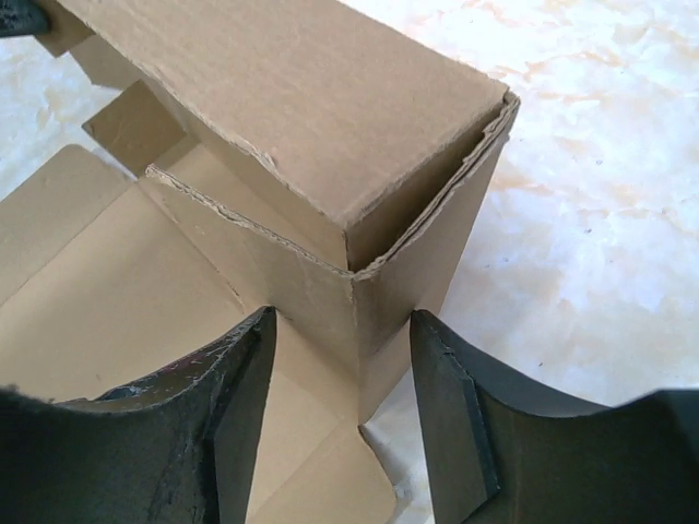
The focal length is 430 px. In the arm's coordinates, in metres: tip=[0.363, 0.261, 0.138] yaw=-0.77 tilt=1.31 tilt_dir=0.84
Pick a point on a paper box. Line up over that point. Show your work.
Paper box: at (314, 153)
Where the gripper would land: (338, 323)
Error right in the image ≈ 0.005 m, after correcting for the viewing angle (in raw pixels, the point is left of the landing spot)
Error up in the image ≈ 0.024 m
Image right, in the arm's axes = (cos(yaw), sin(yaw)) = (cos(-0.77), sin(-0.77)) = (0.718, -0.696)
Image up, in the arm's axes = (-sin(yaw), cos(yaw)) = (0.696, 0.718)
Move = error right * image right + error up * image up = 0.005 * (0.718, -0.696) + 0.024 * (0.696, 0.718) = (0.020, 0.014) m
New position = tip + move = (0.363, 0.261) + (0.020, 0.014) = (0.383, 0.275) m
Length of the move = sqrt(0.020^2 + 0.014^2) = 0.024 m
Lined up before moving (within 0.02 m)? 0.024 >= 0.02, so no
